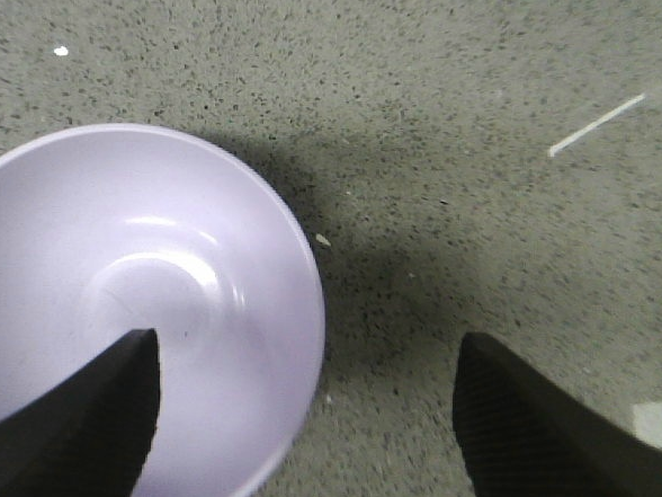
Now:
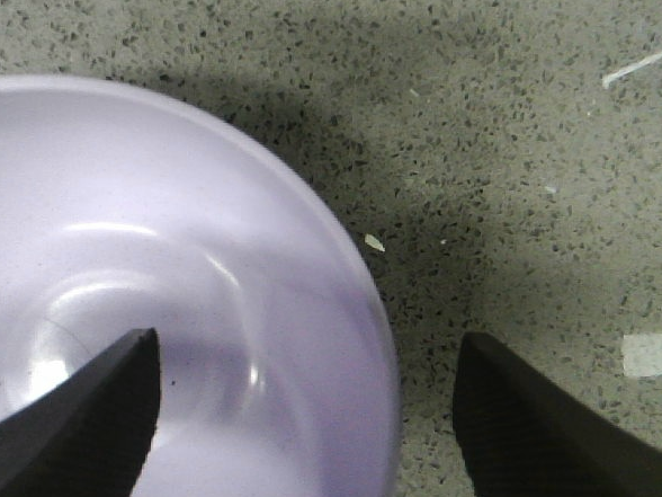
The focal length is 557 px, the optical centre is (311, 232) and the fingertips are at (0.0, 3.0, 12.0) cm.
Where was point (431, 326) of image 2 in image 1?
[365, 297]
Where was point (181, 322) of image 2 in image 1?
[191, 292]
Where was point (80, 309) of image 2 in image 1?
[126, 282]
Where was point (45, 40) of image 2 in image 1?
[106, 113]
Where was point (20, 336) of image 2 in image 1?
[86, 300]
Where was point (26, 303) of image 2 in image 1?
[91, 277]
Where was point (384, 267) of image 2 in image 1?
[330, 256]
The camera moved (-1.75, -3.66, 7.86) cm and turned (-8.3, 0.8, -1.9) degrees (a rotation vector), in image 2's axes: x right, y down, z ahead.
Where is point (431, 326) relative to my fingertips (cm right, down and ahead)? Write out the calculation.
Match in image 1: (365, 297)
Lens distortion: small
Corrected for the turn = (365, 297) rotated by (8.3, -0.8, 1.9) degrees = (356, 218)
Shift in y = 218 - 326 = -108 px
Pixels from centre = 218 - 232 = -14 px
Depth = (focal length × move down - pixels from centre × move ahead) / shift = (557 × (-3.66) - (-14) × 7.86) / (-108) = (-2038.62 - (-110.04)) / (-108) = -1928.58 / (-108) = 17.9 cm
Right of the camera = (x - centre x) × depth / focal length = (431 - 311) × 17.9 / 557 = 3.9 cm
Down from the camera = (y - centre y) × depth / focal length = (326 - 232) × 17.9 / 557 = 3.0 cm
Offset = (right, down, depth) - fingertips = (3.9, 3.0, 17.9) - (0.0, 3.0, 12.0) = (3.9, 0.0, 5.9) cm
Is that point where the fingertips would close? no
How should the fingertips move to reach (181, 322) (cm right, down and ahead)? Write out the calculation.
Match in image 1: (191, 292)
Lens distortion: small
Corrected for the turn = (191, 292) rotated by (8.3, -0.8, 1.9) degrees = (183, 207)
Shift in y = 207 - 322 = -115 px
Pixels from centre = 207 - 232 = -25 px
Depth = (focal length × move down - pixels from centre × move ahead) / shift = (557 × (-3.66) - (-25) × 7.86) / (-115) = (-2038.62 - (-196.5)) / (-115) = -1842.12 / (-115) = 16.0 cm
Right of the camera = (x - centre x) × depth / focal length = (181 - 311) × 16.0 / 557 = -3.7 cm
Down from the camera = (y - centre y) × depth / focal length = (322 - 232) × 16.0 / 557 = 2.6 cm
Offset = (right, down, depth) - fingertips = (-3.7, 2.6, 16.0) - (0.0, 3.0, 12.0) = (-3.7, -0.4, 4.0) cm
Is that point where the fingertips would close? no
